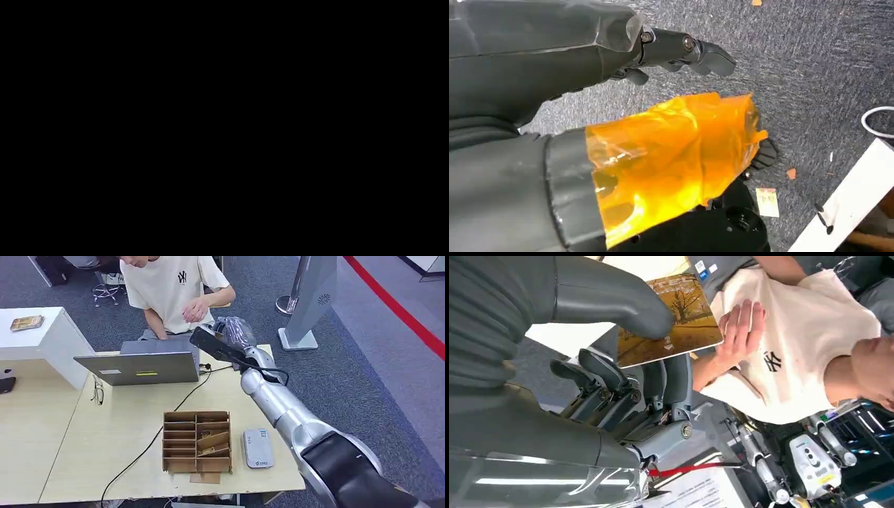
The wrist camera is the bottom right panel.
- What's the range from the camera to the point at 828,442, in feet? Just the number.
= 5.6
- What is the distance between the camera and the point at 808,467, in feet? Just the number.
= 5.0
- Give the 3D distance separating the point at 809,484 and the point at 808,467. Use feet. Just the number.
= 0.3
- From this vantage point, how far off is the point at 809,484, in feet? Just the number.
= 4.9
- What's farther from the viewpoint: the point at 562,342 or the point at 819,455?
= point at 819,455
